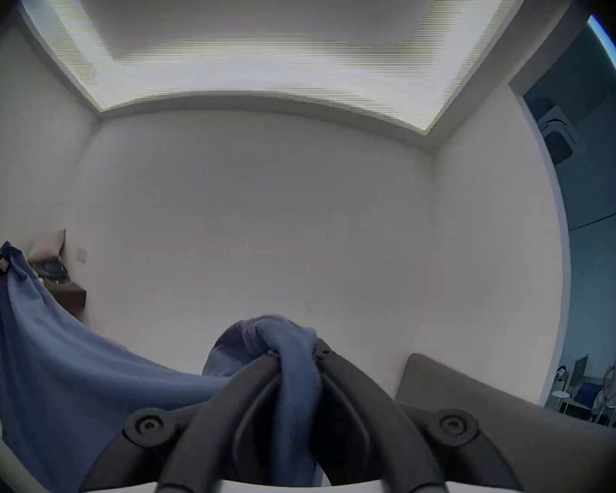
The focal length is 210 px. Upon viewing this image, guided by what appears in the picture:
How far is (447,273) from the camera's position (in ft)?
3.35

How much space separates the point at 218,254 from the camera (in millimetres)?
1110

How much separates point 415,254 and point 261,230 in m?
0.89

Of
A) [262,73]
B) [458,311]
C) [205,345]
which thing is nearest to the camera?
[458,311]

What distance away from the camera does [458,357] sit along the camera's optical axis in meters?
0.72

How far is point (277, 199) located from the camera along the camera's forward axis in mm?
1180

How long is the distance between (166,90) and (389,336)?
8.126 feet

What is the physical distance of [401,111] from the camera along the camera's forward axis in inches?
46.00

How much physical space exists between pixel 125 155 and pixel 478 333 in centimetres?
263.7

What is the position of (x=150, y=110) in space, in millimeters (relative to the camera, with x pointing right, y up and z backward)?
(-1396, 1239, -1285)

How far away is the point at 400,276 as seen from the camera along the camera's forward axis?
3.618 ft

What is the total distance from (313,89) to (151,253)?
4.949 ft

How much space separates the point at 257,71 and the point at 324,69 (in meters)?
0.46

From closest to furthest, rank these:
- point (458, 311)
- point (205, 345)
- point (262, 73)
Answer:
1. point (458, 311)
2. point (205, 345)
3. point (262, 73)

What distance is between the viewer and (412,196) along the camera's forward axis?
1204 mm

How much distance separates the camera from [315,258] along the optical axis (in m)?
1.12

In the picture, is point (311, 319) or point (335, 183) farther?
point (335, 183)

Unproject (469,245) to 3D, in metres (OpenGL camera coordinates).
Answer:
(0.815, 0.014, -0.872)

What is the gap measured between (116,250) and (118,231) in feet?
0.47

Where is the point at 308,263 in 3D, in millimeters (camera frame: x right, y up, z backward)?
(4, -92, -1109)

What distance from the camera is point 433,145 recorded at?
1.26 m

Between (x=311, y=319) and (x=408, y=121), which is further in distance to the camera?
(x=408, y=121)

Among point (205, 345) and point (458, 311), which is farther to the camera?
point (205, 345)
